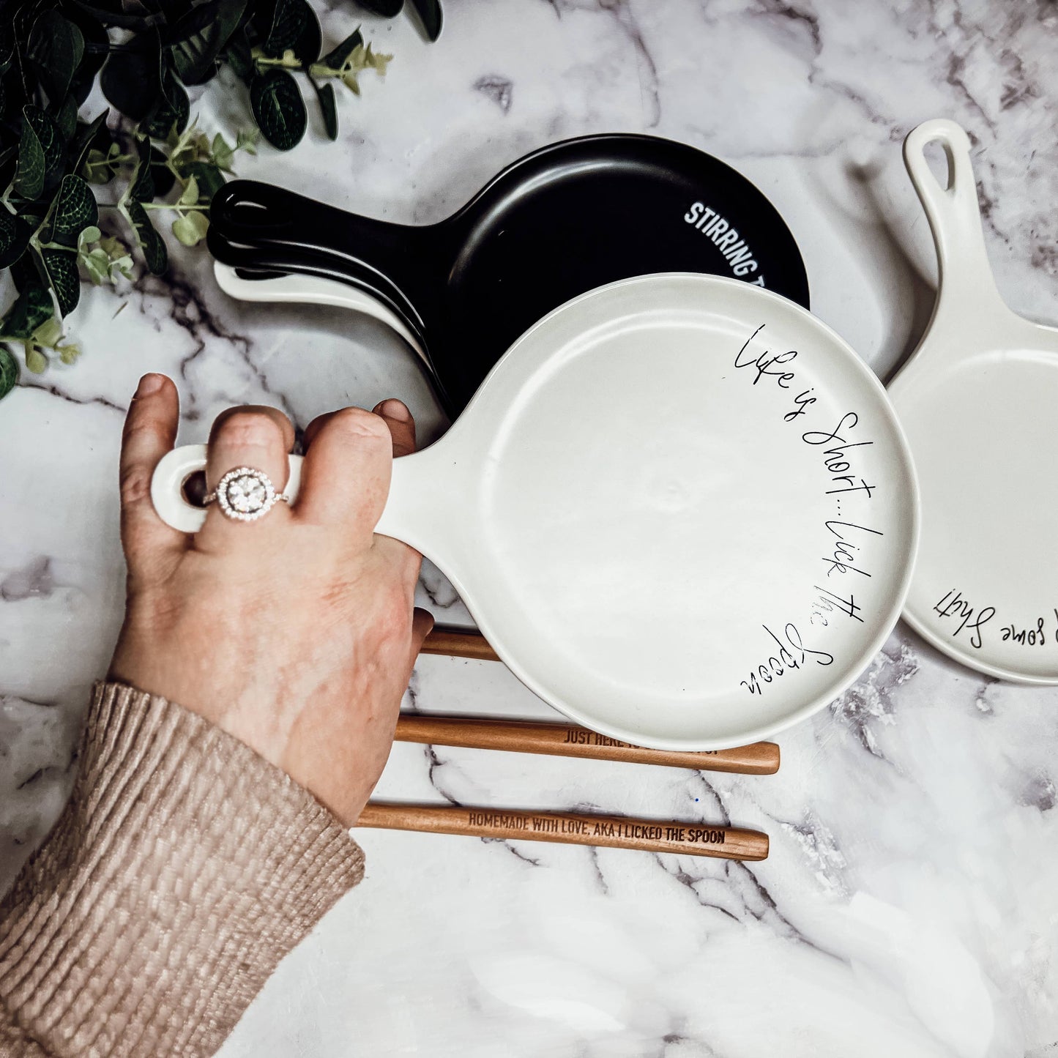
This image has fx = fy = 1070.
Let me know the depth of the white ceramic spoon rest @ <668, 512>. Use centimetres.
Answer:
30.8
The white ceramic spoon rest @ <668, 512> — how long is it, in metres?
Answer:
0.219
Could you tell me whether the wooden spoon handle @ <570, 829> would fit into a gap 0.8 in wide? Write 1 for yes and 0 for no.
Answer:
1
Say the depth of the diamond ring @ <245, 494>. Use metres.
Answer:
0.278
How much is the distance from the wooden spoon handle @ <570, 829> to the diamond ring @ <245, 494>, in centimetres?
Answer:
17.3
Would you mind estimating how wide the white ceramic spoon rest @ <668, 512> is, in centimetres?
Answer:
13.8
